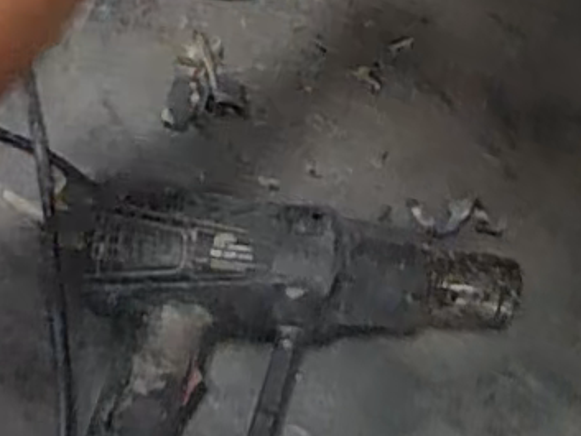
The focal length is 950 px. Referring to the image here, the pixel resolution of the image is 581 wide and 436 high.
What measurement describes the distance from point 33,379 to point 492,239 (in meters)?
0.278

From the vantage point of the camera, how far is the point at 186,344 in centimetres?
49.7

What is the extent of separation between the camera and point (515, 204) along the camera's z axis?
568mm

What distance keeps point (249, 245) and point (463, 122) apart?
0.567 ft

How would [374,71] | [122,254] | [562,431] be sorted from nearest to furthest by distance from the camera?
[122,254] → [562,431] → [374,71]

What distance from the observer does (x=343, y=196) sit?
1.870ft

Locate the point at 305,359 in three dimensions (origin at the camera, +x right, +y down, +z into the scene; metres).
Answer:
(0.009, 0.082, 0.552)

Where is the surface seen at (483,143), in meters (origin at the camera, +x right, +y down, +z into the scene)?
(0.117, -0.045, 0.580)

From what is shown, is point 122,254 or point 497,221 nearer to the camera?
point 122,254

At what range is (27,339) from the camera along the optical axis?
55.0 centimetres

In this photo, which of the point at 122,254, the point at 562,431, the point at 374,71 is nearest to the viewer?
the point at 122,254

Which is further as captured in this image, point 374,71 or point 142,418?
point 374,71

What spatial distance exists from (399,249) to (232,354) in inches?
4.82

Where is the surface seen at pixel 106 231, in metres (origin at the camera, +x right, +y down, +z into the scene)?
(-0.095, 0.007, 0.491)

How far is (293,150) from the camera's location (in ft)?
1.903

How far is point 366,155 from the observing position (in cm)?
58.1

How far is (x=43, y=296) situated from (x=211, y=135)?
0.138 metres

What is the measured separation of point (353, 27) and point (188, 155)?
0.133m

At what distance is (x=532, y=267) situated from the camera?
1.838 ft

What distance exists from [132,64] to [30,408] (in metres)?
0.215

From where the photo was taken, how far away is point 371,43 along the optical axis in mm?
600

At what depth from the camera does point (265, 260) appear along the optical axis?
49.3 cm
